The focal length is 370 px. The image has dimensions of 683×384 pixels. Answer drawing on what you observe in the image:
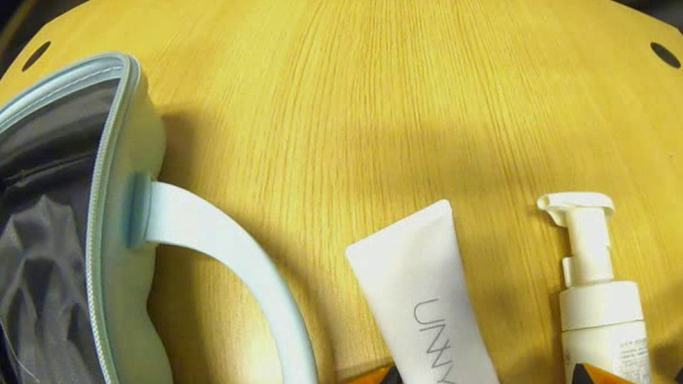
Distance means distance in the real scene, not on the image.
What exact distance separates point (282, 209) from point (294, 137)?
0.06m

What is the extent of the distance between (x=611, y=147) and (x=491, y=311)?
0.19 m

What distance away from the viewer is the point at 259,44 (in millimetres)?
278

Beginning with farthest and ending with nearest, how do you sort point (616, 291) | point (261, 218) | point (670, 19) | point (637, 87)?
1. point (670, 19)
2. point (637, 87)
3. point (261, 218)
4. point (616, 291)

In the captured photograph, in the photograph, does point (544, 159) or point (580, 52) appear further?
point (580, 52)

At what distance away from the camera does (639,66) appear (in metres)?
0.29

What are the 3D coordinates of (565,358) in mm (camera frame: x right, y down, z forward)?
(111, 101, 143)

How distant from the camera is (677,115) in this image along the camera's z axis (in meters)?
0.26

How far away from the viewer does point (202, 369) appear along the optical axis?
0.16 meters

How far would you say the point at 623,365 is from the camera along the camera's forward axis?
0.11m

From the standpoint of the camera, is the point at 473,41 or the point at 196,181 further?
the point at 473,41

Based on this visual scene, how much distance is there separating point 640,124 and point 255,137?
32.9 centimetres

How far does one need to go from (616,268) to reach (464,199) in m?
0.12

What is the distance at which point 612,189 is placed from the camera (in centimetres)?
21.3

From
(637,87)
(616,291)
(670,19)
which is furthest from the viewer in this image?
(670,19)

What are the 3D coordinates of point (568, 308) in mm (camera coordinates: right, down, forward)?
(113, 69, 148)

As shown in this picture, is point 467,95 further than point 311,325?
Yes

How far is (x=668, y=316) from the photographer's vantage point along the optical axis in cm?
15.9

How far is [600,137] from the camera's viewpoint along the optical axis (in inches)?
9.32

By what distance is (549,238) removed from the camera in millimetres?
192

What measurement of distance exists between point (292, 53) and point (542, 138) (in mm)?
207

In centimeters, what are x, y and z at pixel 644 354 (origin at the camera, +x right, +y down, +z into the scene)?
(14.3, 9.3, 11.4)

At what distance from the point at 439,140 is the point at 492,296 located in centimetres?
11.8
